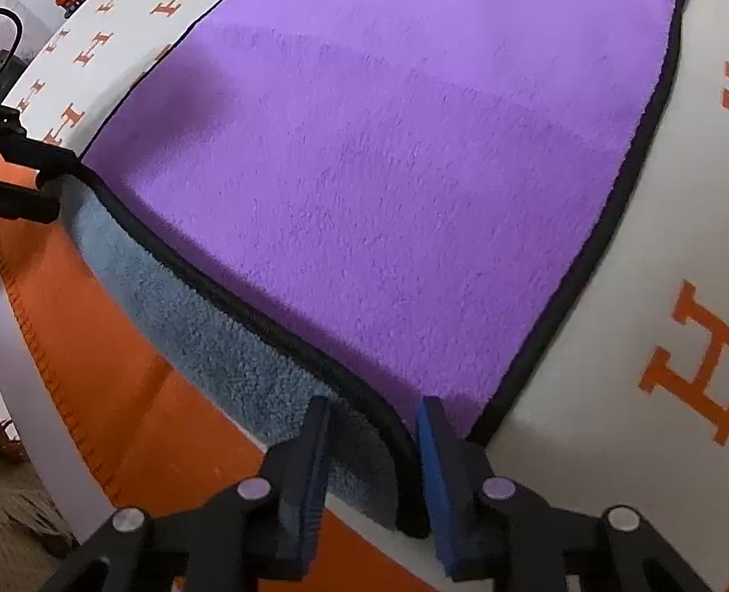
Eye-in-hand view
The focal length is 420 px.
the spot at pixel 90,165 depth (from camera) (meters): 0.223
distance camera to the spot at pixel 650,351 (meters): 0.119
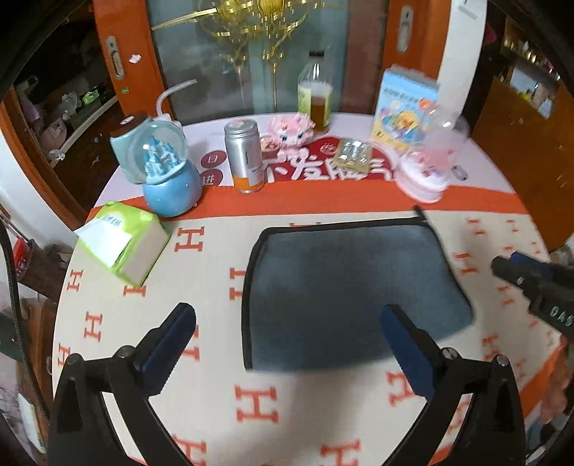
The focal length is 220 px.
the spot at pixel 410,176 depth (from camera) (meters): 0.327
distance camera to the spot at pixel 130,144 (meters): 0.239
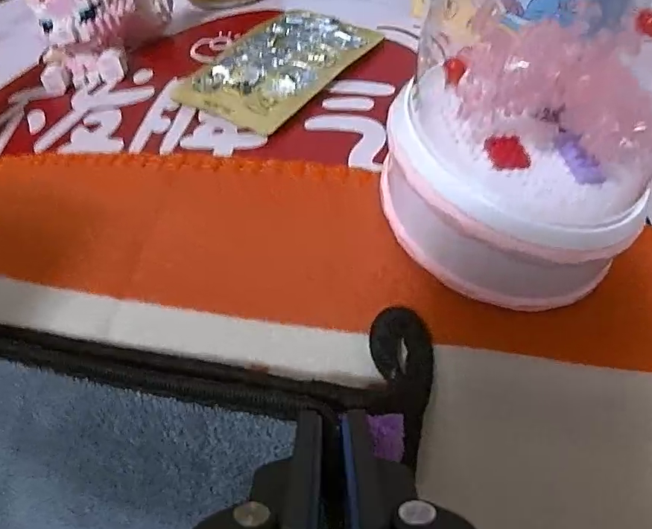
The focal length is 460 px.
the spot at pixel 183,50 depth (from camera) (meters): 0.261
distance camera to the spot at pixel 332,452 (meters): 0.109
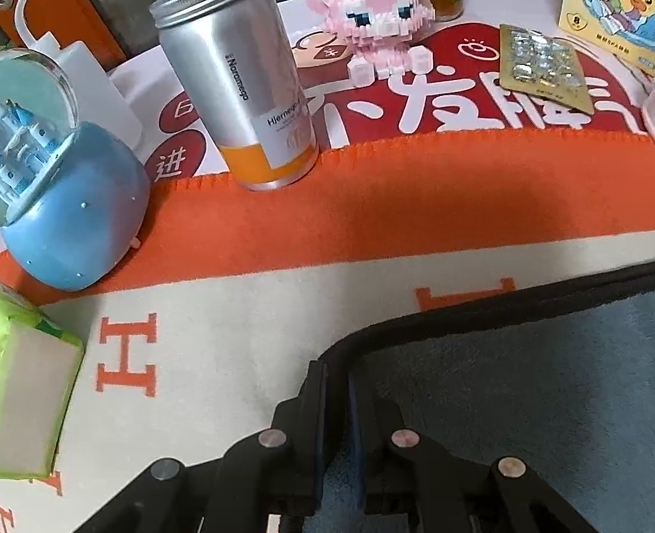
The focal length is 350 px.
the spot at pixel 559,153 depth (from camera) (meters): 0.160
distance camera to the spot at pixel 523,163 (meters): 0.161
